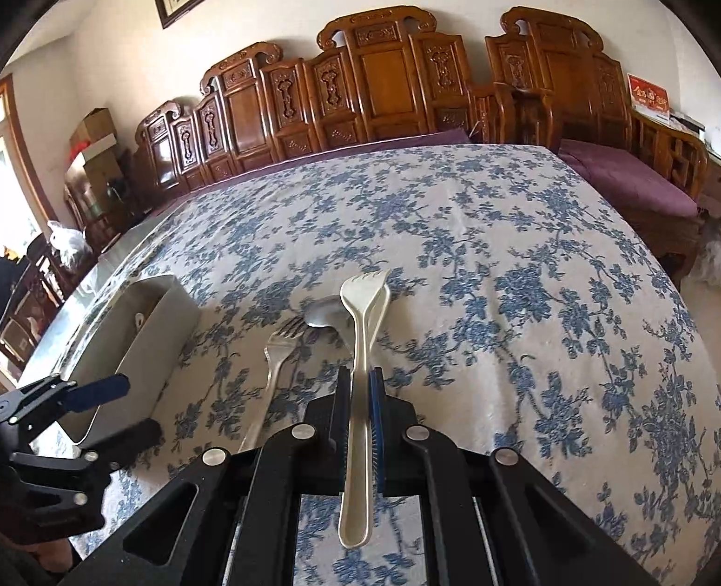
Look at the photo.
How far from point (x=206, y=442) is point (x=454, y=434) in millimeters?
Answer:
174
Find the depth of point (x=454, y=434). [millimeters]
Answer:
144
Of point (x=231, y=150) and point (x=454, y=412), which one is farther from the camera?
Answer:
point (x=231, y=150)
